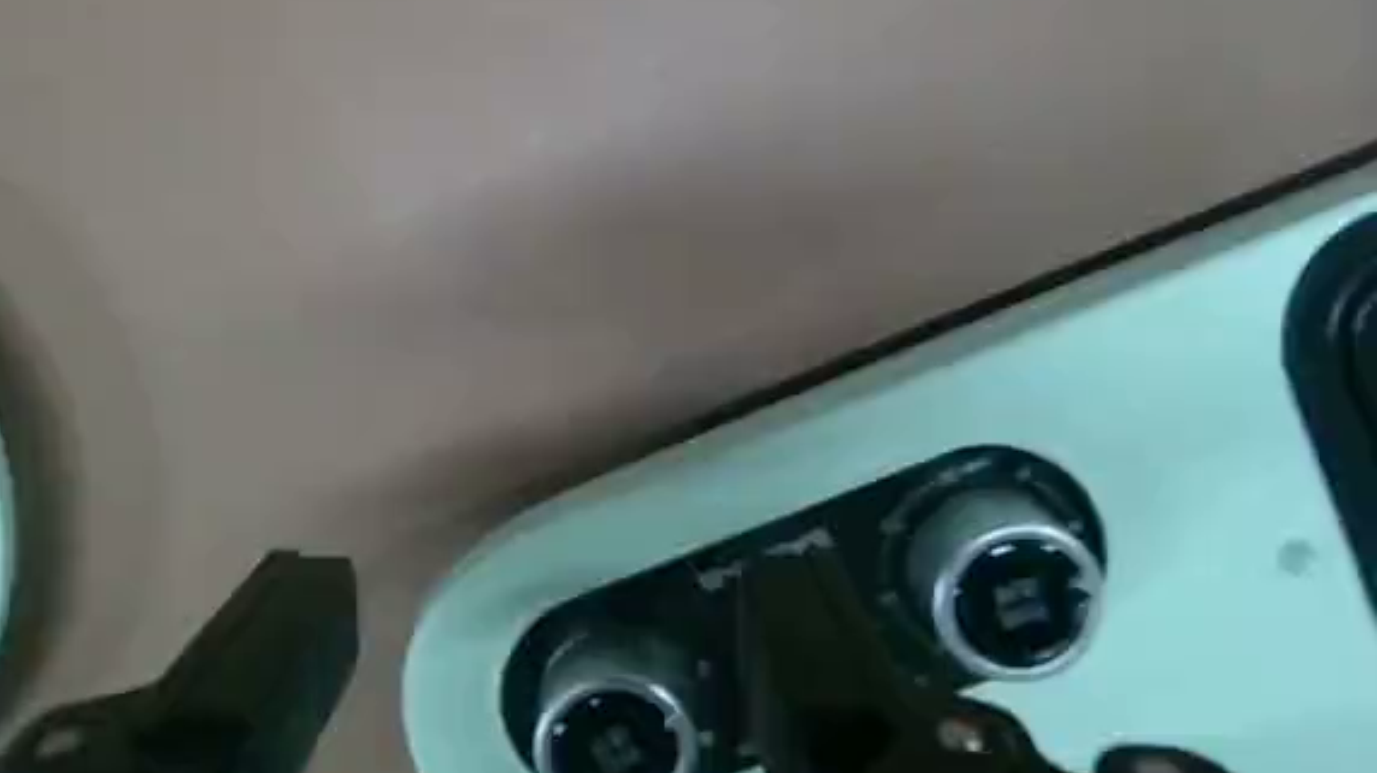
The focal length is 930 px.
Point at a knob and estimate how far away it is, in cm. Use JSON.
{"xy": [1005, 581], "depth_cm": 17.6}
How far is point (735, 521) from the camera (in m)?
0.197
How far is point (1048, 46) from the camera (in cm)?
23.8
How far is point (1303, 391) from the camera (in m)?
0.190
